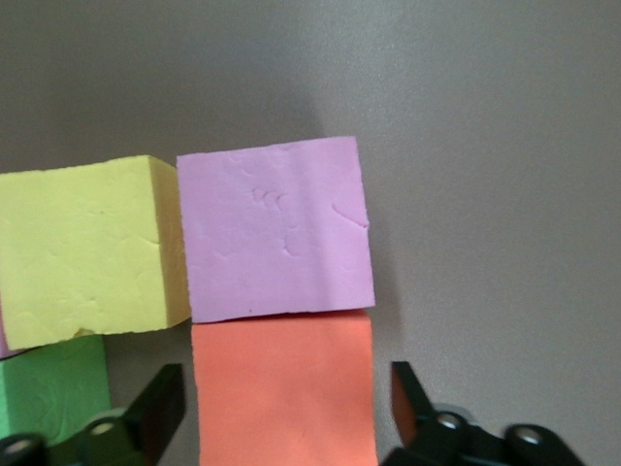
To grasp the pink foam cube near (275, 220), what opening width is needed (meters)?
0.063 m

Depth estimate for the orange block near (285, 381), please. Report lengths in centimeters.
12.6 cm

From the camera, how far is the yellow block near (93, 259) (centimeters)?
12.8 cm

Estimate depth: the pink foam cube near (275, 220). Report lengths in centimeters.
12.9 cm

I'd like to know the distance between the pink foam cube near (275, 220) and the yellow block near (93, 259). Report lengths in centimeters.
6.4 cm

